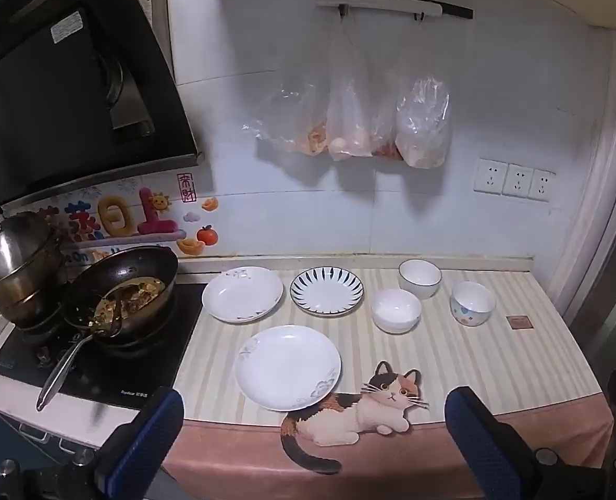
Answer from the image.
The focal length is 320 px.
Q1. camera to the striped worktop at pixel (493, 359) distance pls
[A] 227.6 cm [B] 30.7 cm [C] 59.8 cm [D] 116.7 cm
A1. C

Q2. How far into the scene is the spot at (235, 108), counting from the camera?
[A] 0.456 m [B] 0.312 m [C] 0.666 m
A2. C

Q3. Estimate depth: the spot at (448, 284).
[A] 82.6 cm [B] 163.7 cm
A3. A

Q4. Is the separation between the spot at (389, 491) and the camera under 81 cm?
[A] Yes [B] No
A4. A

